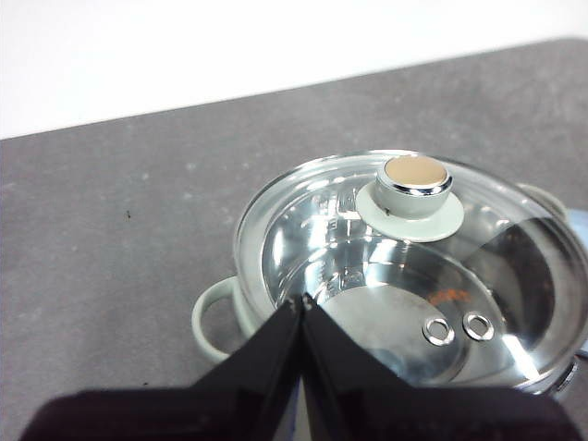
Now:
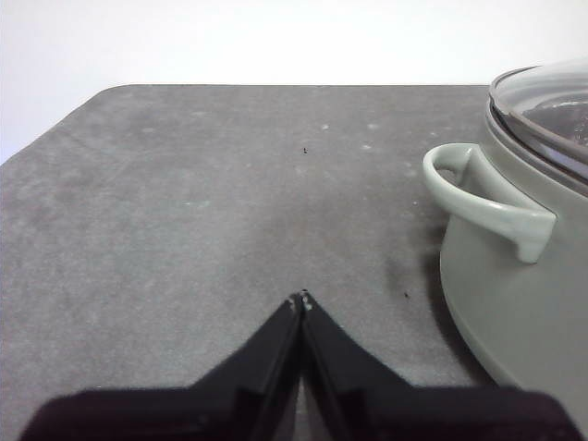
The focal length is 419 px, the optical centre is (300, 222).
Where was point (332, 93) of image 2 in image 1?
[148, 126]
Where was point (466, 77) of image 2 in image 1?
[271, 83]
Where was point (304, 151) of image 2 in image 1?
[128, 215]
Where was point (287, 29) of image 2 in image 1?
[81, 68]
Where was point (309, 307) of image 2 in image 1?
on the gripper
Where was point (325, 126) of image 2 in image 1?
[146, 175]
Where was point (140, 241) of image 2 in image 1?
out of view
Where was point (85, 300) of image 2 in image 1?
out of view
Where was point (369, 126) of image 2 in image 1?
[188, 166]
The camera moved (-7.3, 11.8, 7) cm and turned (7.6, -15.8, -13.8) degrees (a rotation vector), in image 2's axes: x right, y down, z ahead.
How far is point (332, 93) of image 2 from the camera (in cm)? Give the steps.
In image 1: (148, 126)
Lens distortion: small
Corrected for the turn = (148, 126) rotated by (-7.6, 15.8, 13.8) degrees = (289, 169)
Shift in y = 169 - 93 = 76 px
Pixels from centre = 169 - 222 = -53 px
Depth = (focal length * move down - pixels from centre * move ahead) / shift = (419 * 11.8 - (-53) * 7) / 76 = (4944.2 - (-371)) / 76 = 5315.2 / 76 = 69.9 cm
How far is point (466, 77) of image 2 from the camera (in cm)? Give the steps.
In image 1: (271, 83)
Lens distortion: small
Corrected for the turn = (271, 83) rotated by (-7.6, 15.8, 13.8) degrees = (413, 150)
Shift in y = 150 - 77 = 73 px
Pixels from centre = 150 - 222 = -72 px
Depth = (focal length * move down - pixels from centre * move ahead) / shift = (419 * 11.8 - (-72) * 7) / 73 = (4944.2 - (-504)) / 73 = 5448.2 / 73 = 74.6 cm
